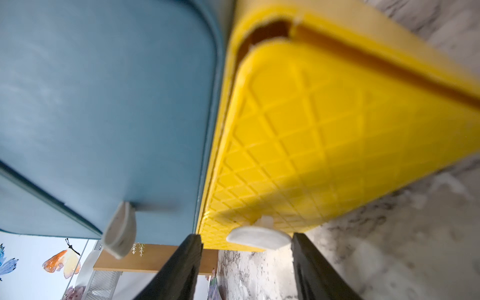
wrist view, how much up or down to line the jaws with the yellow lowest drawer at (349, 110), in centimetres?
7.8 cm up.
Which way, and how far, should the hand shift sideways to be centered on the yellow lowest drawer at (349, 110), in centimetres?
2.3 cm right.
